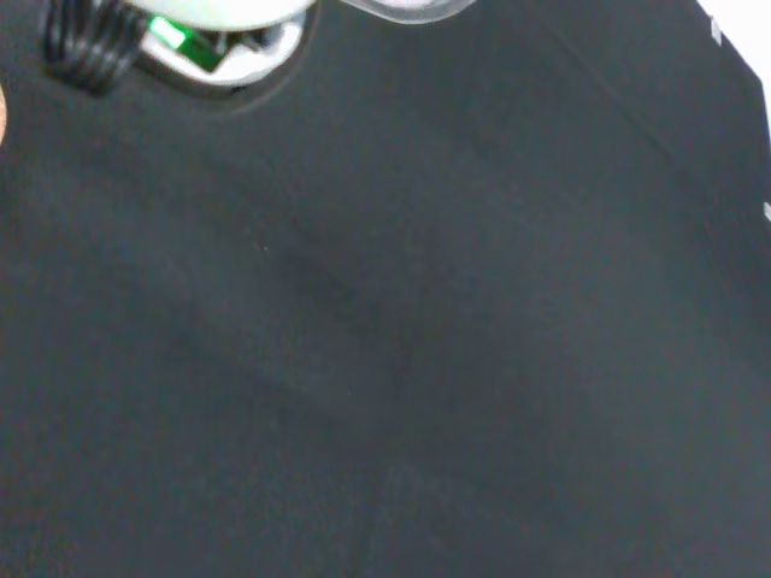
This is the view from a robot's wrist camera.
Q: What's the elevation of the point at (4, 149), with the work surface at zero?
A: Measured up from the work surface, the point at (4, 149) is at 0 millimeters.
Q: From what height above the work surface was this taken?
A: The camera is 283 millimeters above the work surface.
